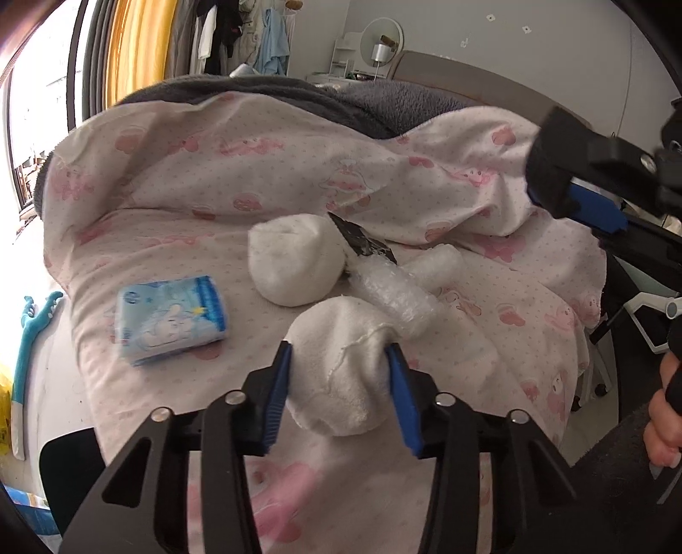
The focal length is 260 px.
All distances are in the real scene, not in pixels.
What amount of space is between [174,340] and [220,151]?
0.708ft

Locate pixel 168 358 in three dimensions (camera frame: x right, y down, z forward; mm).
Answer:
(-104, 46, 129)

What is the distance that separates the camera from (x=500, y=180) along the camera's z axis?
0.27m

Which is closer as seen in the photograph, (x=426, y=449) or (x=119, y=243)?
(x=426, y=449)

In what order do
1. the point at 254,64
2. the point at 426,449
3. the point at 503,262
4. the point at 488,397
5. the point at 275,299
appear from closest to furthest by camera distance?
the point at 426,449 → the point at 488,397 → the point at 275,299 → the point at 503,262 → the point at 254,64

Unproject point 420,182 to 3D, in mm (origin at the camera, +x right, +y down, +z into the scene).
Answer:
(94, -116, 277)

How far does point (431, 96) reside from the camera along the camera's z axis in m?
0.28

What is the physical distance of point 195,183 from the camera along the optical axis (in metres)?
0.23

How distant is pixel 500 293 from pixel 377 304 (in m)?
0.16

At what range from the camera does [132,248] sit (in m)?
0.20

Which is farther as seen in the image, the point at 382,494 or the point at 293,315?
the point at 293,315

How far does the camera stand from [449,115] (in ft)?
0.85

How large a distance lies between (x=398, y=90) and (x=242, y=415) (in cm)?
41.5

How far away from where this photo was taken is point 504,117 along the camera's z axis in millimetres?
218

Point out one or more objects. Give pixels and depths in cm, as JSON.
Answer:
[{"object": "soft white wad", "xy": [341, 363], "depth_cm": 10.7}]

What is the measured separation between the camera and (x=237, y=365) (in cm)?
13.8

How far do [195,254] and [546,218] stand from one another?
379 millimetres

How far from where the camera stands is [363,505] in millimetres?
92
